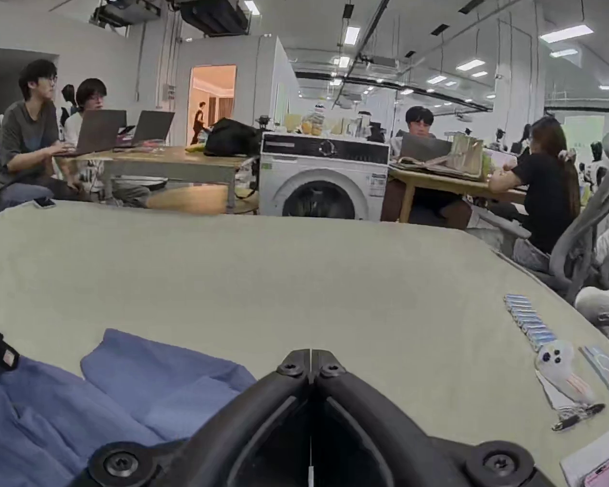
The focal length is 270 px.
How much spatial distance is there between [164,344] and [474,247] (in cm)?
90.7

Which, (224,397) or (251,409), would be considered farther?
(224,397)

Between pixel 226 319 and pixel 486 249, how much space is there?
0.846 m

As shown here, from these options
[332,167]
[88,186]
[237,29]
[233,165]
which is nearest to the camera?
[233,165]

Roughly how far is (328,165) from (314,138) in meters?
0.139

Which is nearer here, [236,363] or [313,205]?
[236,363]

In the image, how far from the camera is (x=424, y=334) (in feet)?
1.302

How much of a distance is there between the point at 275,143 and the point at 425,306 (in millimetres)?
966

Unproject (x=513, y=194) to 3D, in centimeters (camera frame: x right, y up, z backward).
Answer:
(104.6, 23.4, -109.3)

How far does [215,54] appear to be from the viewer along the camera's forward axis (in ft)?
16.139

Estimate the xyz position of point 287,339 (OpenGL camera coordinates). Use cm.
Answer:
(-2.4, -13.7, -37.6)

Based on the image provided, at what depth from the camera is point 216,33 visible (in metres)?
4.648

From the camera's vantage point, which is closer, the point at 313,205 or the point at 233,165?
the point at 233,165

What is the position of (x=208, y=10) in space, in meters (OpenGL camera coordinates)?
(-1.818, 4.285, -3.636)

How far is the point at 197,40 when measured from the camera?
4.746 m

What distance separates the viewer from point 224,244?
0.675 metres

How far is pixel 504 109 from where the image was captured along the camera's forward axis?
445.7 cm

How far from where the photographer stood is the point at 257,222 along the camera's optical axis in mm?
871

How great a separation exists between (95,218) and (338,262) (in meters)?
0.812

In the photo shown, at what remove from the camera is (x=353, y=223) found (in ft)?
3.103

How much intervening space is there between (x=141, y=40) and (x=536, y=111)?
870.2cm

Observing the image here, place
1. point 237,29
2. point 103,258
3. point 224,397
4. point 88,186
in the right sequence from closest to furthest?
point 224,397
point 103,258
point 88,186
point 237,29

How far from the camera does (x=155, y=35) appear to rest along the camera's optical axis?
13.526 ft
